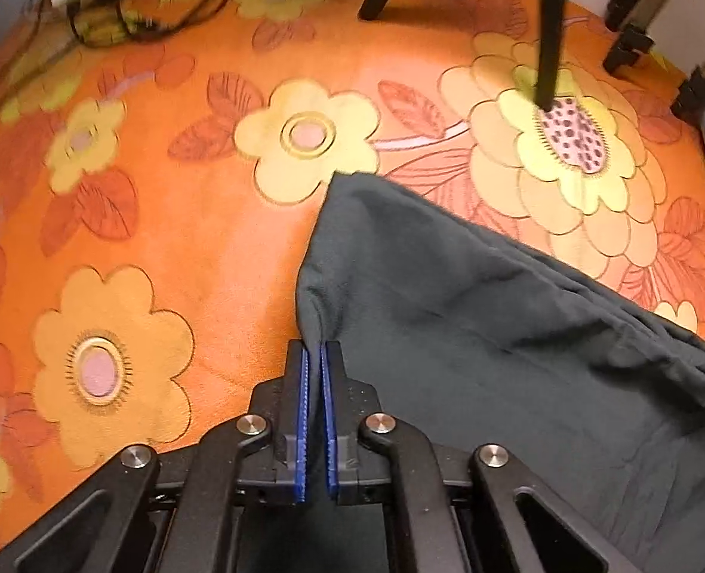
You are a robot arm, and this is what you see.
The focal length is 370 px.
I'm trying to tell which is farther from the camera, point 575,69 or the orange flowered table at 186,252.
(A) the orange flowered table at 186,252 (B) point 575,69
(B) point 575,69
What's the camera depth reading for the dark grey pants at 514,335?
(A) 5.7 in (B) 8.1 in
(A) 5.7 in
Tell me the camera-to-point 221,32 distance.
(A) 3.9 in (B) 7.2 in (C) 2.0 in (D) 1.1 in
(B) 7.2 in
